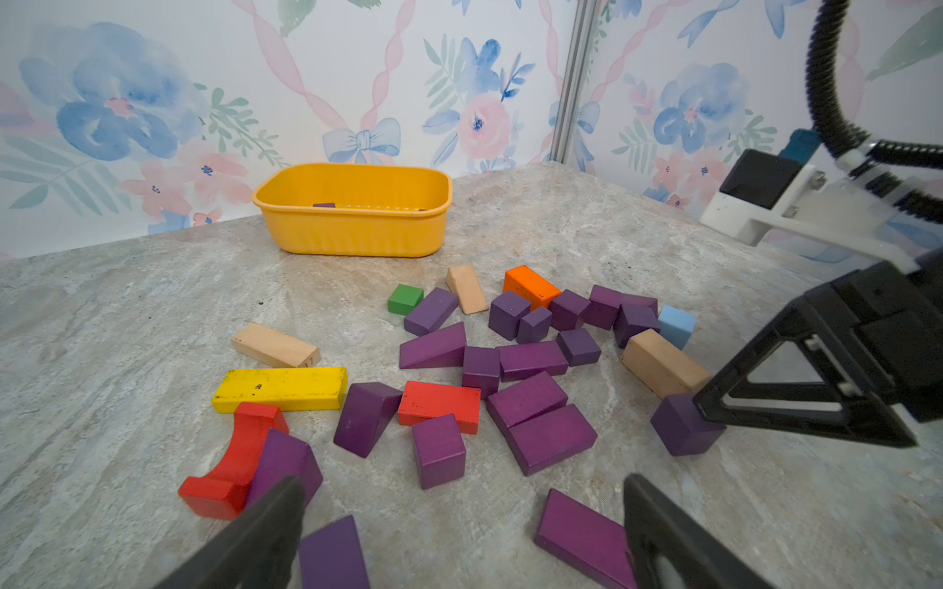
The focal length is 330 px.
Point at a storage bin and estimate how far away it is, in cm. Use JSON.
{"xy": [388, 213], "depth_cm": 37.8}
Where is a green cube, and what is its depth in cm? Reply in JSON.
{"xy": [407, 295], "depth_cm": 34.6}
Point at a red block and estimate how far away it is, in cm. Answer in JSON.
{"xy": [214, 494], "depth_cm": 18.1}
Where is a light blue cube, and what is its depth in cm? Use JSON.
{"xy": [676, 322], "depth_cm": 31.6}
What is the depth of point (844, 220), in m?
0.167
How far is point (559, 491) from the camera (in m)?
0.206
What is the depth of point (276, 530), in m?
0.080
